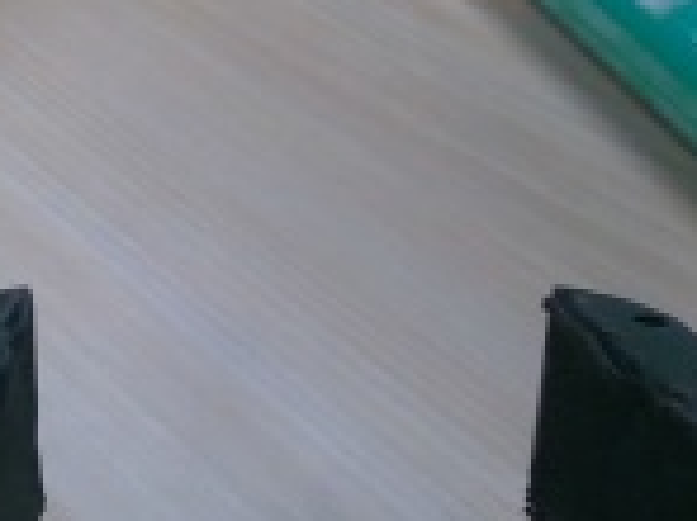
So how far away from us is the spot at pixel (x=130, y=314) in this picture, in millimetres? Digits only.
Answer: 166
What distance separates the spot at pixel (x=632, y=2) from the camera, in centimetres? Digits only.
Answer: 18.2
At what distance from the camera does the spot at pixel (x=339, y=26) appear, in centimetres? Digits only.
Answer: 20.5
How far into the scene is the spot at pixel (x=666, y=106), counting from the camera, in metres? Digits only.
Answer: 0.180
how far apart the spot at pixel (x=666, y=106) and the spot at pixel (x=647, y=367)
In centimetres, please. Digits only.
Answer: 10.3
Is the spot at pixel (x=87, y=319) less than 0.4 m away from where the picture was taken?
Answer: yes
